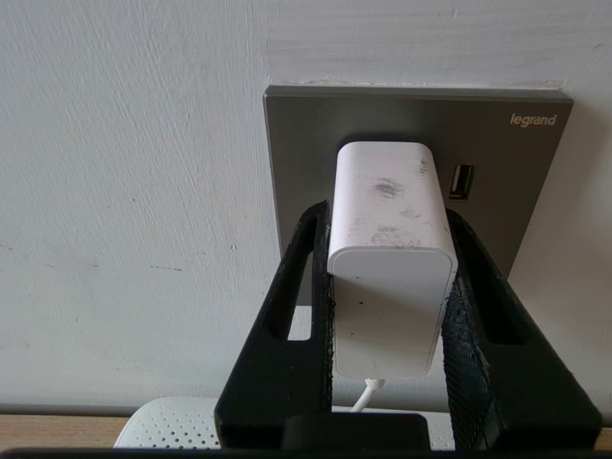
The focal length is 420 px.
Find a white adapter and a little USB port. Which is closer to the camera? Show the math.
White adapter: at (392, 254), depth ≈ 9.2 cm
Little USB port: at (463, 174), depth ≈ 12.7 cm
Comparison: 9.2 < 12.7
Closer to the camera: white adapter
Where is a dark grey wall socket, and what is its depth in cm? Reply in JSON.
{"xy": [488, 129], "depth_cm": 11.8}
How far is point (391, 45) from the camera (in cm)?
11.2
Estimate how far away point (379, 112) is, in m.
0.115
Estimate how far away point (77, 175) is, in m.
0.141
